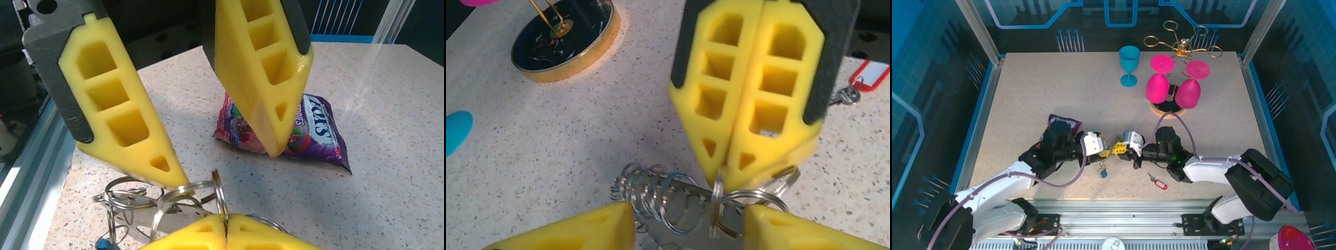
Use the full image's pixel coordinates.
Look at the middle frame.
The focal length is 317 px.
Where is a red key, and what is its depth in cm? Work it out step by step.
Pixel: (870, 72)
Endpoints: (860, 64), (881, 82)
Size in pixels = sqrt((881 - 860)^2 + (82 - 64)^2) = 28 px
Actual size: about 2.3 cm
Distance from the camera = focal length * actual size / size in pixels = 317 * 2.3 / 28 = 26.0 cm
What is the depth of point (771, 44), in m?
0.097
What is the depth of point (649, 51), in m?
0.375
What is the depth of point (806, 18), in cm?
8.9
